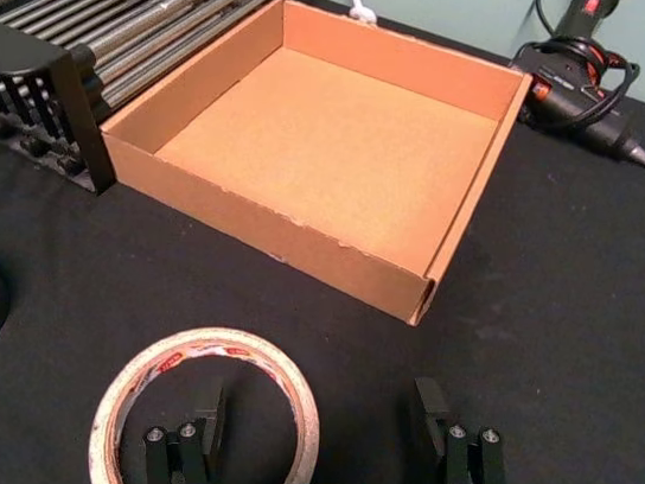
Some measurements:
### Let me know the depth of point <291, 242>.
Point <291, 242> appears at a camera distance of 0.236 m.

### Please tell me the depth of point <504, 316> as seen from the camera.
Relative to the camera, point <504, 316> sits at a depth of 0.242 m.

### Which of point <225, 209> or point <447, 144> is the shorter distance from the camera?
Between point <225, 209> and point <447, 144>, the one closer to the camera is point <225, 209>.

### Estimate how far point <447, 144> lies from point <504, 316> in the physical scene.
The segment joining point <504, 316> and point <447, 144> has a length of 0.136 m.

### Would point <280, 34> be farther from the viewpoint than point <512, 352>? (yes/no)
Yes

### How far from the camera would you say point <32, 253> is?
Point <32, 253> is at a depth of 0.245 m.

### How far would I have to move to get from point <512, 352> to point <280, 34> in a straight line?
A string stretched from point <512, 352> to point <280, 34> would measure 0.301 m.

